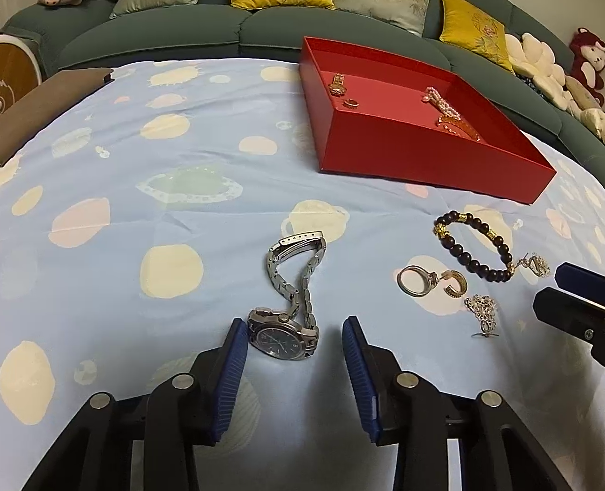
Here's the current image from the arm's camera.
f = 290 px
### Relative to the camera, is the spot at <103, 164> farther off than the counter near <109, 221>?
yes

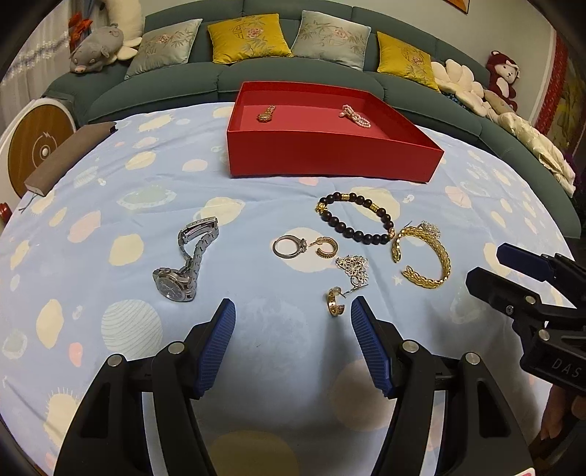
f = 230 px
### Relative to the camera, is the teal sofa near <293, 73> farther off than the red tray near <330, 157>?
yes

